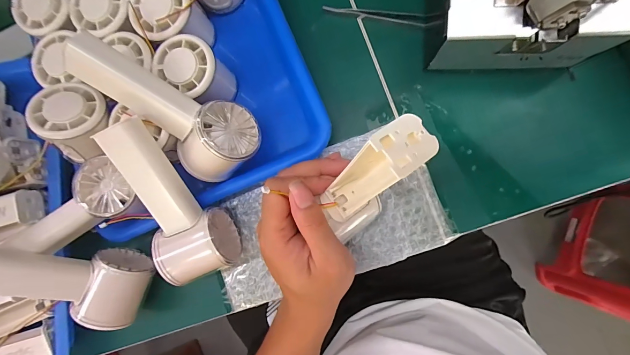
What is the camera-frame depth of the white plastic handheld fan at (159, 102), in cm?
25.9
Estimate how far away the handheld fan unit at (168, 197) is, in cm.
27.2
